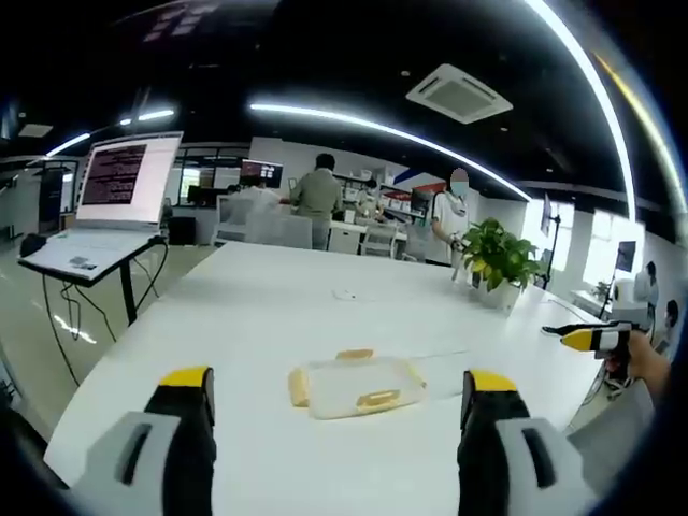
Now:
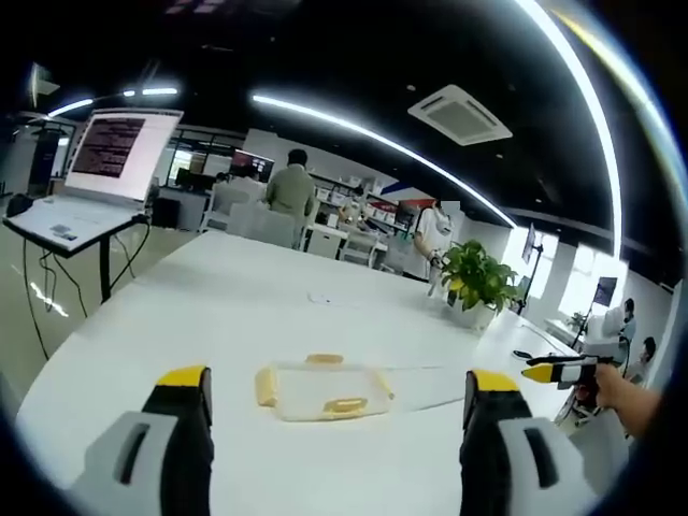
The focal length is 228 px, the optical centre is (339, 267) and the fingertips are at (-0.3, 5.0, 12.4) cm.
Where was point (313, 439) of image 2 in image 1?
[348, 434]
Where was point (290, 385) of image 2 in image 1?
[321, 384]
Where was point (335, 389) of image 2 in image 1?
[367, 383]
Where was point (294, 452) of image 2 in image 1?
[329, 448]
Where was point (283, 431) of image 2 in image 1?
[316, 428]
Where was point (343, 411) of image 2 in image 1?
[376, 404]
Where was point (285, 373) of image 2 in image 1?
[316, 372]
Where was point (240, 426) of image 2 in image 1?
[275, 428]
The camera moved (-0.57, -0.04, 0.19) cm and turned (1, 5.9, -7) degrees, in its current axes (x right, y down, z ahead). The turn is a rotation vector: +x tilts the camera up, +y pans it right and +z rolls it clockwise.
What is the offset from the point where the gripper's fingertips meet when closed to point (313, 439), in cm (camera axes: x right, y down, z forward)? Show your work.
Match in image 1: (348, 434)
Lens distortion: too large to triangulate
Depth by eye ~ 20.7 cm
Right of the camera ~ -3.0 cm
Down from the camera ~ 20.0 cm
Offset = (right, down, depth) - fingertips = (-3.0, 20.0, 20.7) - (-0.3, 5.0, 12.4) = (-2.7, 15.0, 8.3) cm
Is that point where the fingertips would close? no
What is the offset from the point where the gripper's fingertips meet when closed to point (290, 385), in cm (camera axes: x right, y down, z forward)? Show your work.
Match in image 1: (321, 384)
Lens distortion: too large to triangulate
Depth by eye ~ 28.5 cm
Right of the camera ~ -7.0 cm
Down from the camera ~ 16.8 cm
Offset = (right, down, depth) - fingertips = (-7.0, 16.8, 28.5) - (-0.3, 5.0, 12.4) = (-6.7, 11.8, 16.1) cm
Is that point where the fingertips would close? no
